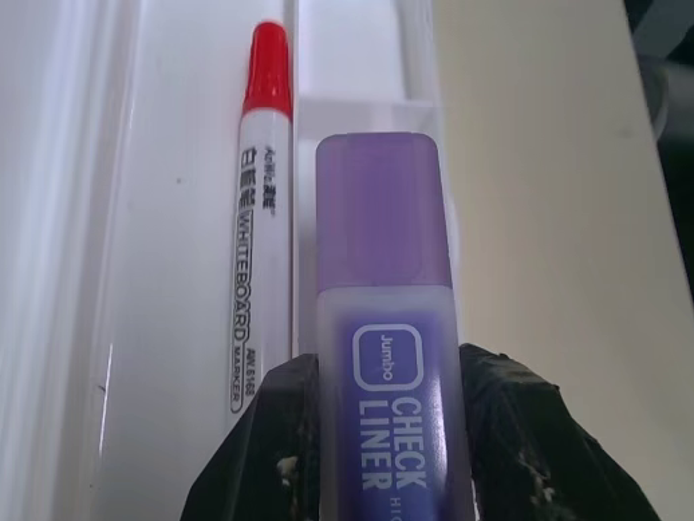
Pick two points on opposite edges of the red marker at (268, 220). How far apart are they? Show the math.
Physical span: about 1.4 cm
Opposite edges: (234, 220), (289, 221)
Span in the image = sqrt((289 - 234)^2 + (221 - 220)^2) = 55 px
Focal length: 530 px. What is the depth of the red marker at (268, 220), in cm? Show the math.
Distance from the camera = focal length * physical span / span in the image = 530 * 1.4 / 55 = 13.5 cm
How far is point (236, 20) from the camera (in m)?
0.159
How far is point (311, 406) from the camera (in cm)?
7.9
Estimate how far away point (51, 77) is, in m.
0.145
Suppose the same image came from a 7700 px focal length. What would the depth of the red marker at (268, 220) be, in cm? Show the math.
Distance from the camera = focal length * physical span / span in the image = 7700 * 1.4 / 55 = 196.0 cm
